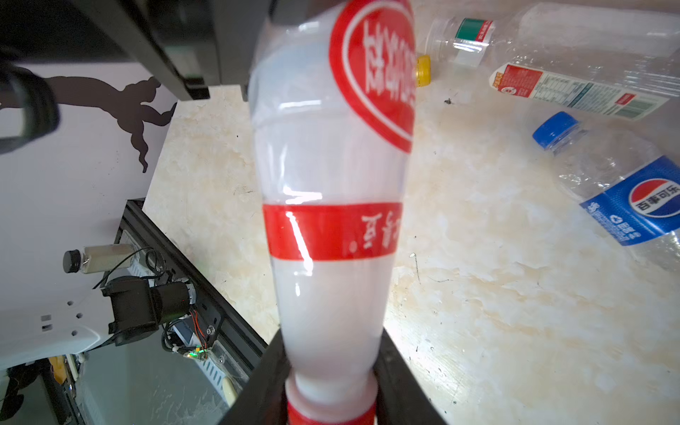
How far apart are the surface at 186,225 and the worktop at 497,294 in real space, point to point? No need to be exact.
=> 53 cm.
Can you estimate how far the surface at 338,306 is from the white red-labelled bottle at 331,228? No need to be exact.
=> 2 cm.
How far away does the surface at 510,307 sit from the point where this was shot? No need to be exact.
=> 25 cm.
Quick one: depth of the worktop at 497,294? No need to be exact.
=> 26 cm.
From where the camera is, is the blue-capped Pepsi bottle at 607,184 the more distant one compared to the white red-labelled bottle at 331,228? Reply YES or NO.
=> YES.
